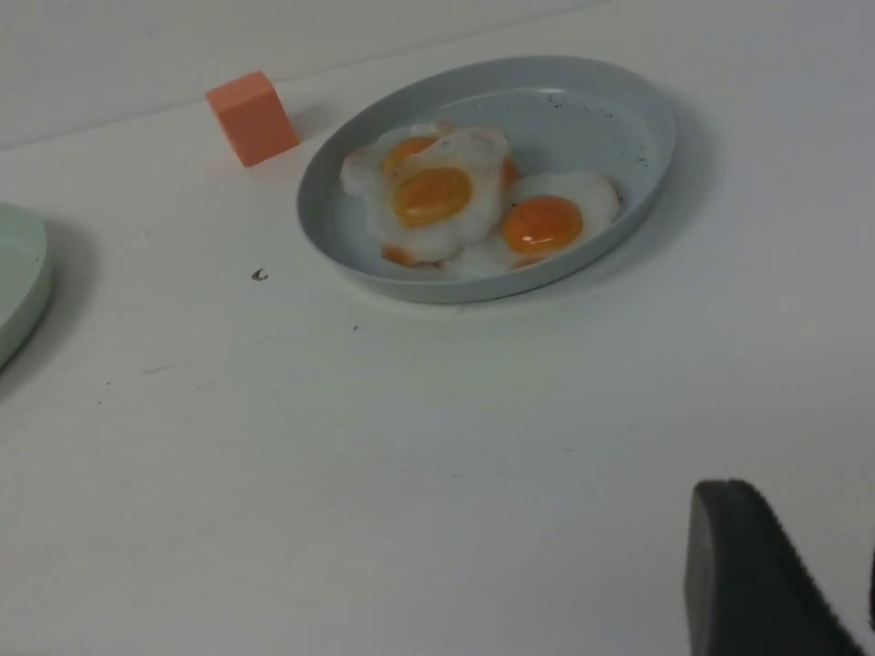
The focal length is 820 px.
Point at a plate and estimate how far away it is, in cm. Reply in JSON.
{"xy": [581, 112], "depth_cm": 44.4}
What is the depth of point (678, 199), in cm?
37.8
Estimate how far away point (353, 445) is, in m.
0.317
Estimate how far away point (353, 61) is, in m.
0.555
